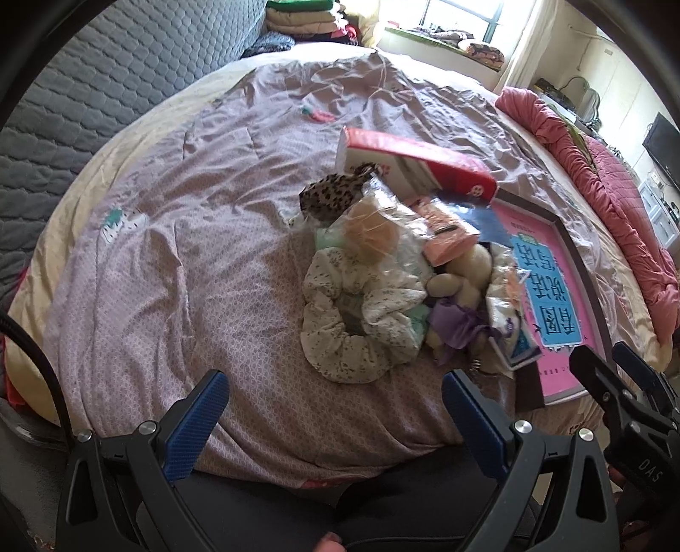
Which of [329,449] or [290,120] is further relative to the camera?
[290,120]

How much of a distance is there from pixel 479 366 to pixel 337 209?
19.0 cm

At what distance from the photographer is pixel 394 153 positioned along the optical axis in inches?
8.69

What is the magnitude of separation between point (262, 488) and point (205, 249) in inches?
8.45

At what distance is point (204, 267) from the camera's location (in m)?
0.21

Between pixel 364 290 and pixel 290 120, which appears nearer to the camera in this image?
pixel 364 290

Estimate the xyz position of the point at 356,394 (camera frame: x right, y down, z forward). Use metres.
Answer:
(0.014, 0.070, 0.178)

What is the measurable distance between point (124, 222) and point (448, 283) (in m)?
0.34

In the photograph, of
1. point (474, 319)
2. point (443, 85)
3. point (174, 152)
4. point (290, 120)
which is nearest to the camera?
point (474, 319)

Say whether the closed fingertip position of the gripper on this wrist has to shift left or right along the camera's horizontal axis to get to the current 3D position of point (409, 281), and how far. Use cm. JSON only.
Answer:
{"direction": "right", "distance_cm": 5.2}

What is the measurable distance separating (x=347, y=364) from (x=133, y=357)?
0.17m

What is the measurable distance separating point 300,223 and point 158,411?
0.708 ft

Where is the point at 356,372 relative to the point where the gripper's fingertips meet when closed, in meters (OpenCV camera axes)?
(0.013, 0.016, 0.040)

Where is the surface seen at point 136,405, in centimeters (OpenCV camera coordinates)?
(-16.0, 8.6, 14.8)

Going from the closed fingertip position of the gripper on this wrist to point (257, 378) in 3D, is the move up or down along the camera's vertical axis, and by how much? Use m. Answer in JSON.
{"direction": "down", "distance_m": 0.023}

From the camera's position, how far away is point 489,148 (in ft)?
1.59

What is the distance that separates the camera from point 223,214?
0.25 m

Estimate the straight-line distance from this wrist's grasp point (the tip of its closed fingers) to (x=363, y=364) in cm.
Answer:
4.3

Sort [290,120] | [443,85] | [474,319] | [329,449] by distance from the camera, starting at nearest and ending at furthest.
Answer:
[329,449] < [474,319] < [290,120] < [443,85]

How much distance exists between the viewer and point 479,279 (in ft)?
0.63

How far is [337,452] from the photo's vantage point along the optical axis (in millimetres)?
166

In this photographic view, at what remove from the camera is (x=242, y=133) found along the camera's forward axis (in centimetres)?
33.2

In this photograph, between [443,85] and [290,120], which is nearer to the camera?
[290,120]

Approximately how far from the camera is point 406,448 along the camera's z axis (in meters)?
0.18

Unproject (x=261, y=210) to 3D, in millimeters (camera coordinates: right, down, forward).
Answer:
(-80, -92, 257)

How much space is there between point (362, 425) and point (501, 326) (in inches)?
4.84

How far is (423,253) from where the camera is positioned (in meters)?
0.19
